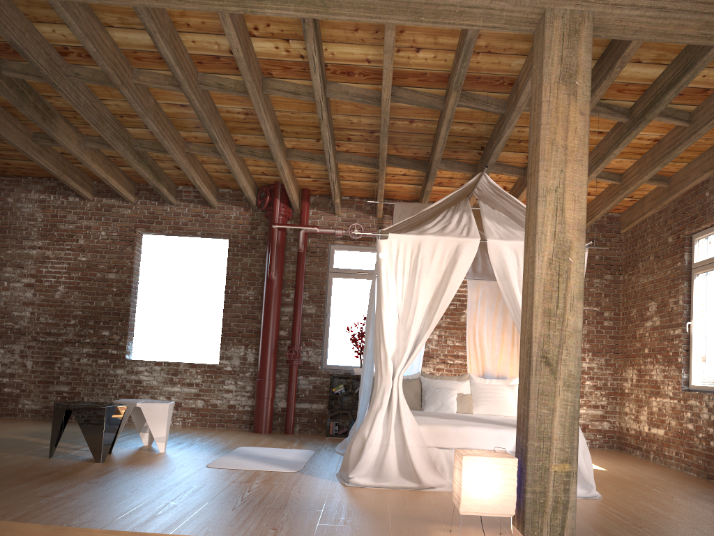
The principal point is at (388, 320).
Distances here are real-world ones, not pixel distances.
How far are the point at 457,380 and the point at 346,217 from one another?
2982 millimetres

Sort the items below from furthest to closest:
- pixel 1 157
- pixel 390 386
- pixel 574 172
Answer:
pixel 1 157 > pixel 390 386 > pixel 574 172

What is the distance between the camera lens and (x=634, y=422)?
26.7 ft

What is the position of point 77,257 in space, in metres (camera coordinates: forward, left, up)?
(8.63, 4.35, 0.89)

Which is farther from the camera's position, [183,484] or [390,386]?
[390,386]

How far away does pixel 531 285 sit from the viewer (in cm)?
356

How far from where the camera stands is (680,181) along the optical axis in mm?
7161

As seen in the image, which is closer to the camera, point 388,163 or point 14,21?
point 14,21

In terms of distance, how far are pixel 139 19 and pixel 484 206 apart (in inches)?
130

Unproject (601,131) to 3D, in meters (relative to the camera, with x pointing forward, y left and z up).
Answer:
(6.33, -2.19, 1.95)

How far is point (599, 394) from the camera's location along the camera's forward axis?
8.69m

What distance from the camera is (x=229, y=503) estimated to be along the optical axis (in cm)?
410

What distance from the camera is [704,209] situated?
22.0ft

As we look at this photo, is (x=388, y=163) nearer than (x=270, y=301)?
Yes

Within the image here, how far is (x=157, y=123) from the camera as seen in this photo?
20.5 ft

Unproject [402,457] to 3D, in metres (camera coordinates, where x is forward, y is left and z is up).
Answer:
(5.07, -0.13, -1.12)

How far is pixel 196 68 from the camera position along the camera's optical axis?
5520 mm

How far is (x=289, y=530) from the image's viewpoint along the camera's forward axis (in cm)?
351

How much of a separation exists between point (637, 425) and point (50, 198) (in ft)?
28.4

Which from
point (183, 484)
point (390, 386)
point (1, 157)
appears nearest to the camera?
point (183, 484)

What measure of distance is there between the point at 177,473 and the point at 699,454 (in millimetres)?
5235

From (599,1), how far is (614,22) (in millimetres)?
185

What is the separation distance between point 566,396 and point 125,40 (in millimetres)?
4559
